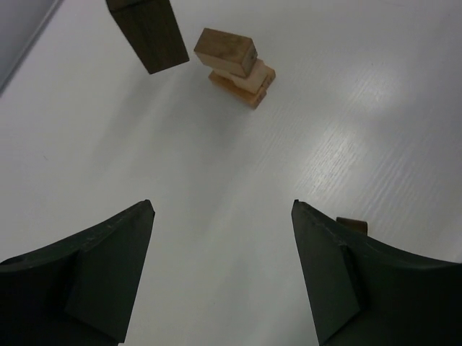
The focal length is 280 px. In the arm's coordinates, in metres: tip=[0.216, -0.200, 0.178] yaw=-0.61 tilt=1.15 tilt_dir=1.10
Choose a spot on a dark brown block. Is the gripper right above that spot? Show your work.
Dark brown block: at (146, 21)
Where the gripper would land: (273, 229)
Gap right in the image ≈ -0.031 m
Gap up in the image ≈ 0.098 m
Image right, in the arm's axes = (cos(yaw), sin(yaw)) = (cos(-0.61), sin(-0.61)) = (0.820, -0.573)
Image up, in the arm's axes = (-sin(yaw), cos(yaw)) = (0.573, 0.820)
Move = gap right × image right + gap up × image up = -0.031 × (0.820, -0.573) + 0.098 × (0.573, 0.820) = (0.031, 0.098) m
Target = tip + move = (0.216, -0.200) + (0.031, 0.098) = (0.247, -0.102) m
Distance to move = √(0.031² + 0.098²) = 0.103 m
Lined up (within 0.02 m)? 0.103 ≥ 0.02, so no
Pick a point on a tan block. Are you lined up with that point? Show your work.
Tan block: at (228, 52)
Where the gripper would land: (273, 229)
Gap right in the image ≈ -0.025 m
Gap up in the image ≈ 0.173 m
Image right, in the arm's axes = (cos(yaw), sin(yaw)) = (cos(-0.61), sin(-0.61)) = (0.820, -0.573)
Image up, in the arm's axes = (-sin(yaw), cos(yaw)) = (0.573, 0.820)
Move = gap right × image right + gap up × image up = -0.025 × (0.820, -0.573) + 0.173 × (0.573, 0.820) = (0.079, 0.156) m
Target = tip + move = (0.216, -0.200) + (0.079, 0.156) = (0.295, -0.044) m
Distance to move = √(0.079² + 0.156²) = 0.175 m
Lined up (within 0.02 m)? 0.175 ≥ 0.02, so no
